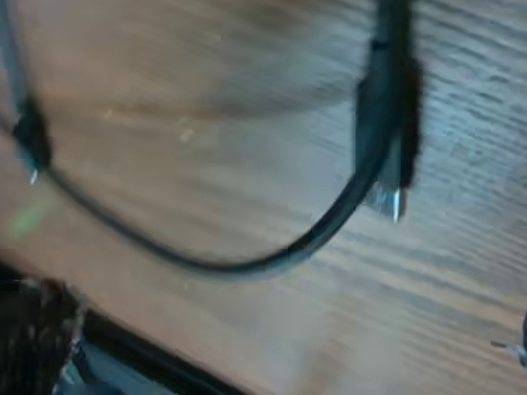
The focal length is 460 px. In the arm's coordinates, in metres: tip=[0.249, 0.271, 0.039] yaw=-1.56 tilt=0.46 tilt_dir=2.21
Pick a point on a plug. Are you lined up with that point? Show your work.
Plug: at (388, 120)
Going straight down, the gripper lands at: (363, 177)
Offset right in the picture: about 0.005 m
Offset up in the picture: about 0.022 m
Picture right, in the arm's axes = (cos(yaw), sin(yaw)) = (cos(-1.56), sin(-1.56)) = (0.011, -1.000)
Picture up, in the arm's axes = (-sin(yaw), cos(yaw)) = (1.000, 0.011)
Move = offset right * picture right + offset up * picture up = 0.005 * (0.011, -1.000) + 0.022 * (1.000, 0.011) = (0.022, -0.005) m
New position = tip + move = (0.249, 0.271) + (0.022, -0.005) = (0.271, 0.266) m
Distance to move = sqrt(0.022^2 + (-0.005)^2) = 0.023 m
Lined up (within 0.02 m)? 0.023 >= 0.02, so no
